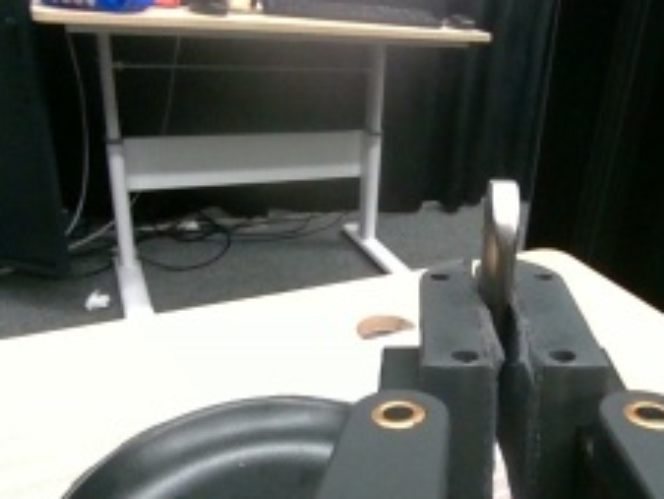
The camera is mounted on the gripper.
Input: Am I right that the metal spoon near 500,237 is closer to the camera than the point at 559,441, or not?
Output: Nope
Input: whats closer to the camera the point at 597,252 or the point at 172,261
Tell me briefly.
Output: Looks like the point at 597,252.
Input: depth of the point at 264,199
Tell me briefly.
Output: Maybe 228 cm.
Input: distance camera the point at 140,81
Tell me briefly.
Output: Close to 186 cm.
